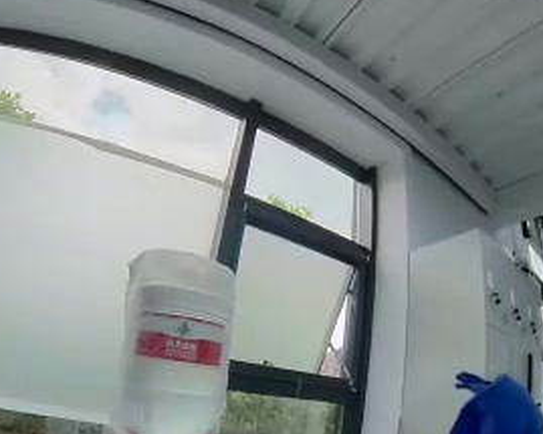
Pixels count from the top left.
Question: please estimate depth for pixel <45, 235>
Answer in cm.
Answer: That's 112.4 centimeters.

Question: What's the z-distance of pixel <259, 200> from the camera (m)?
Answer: Its depth is about 1.627 meters.

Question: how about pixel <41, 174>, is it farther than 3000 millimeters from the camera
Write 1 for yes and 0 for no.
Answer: 0

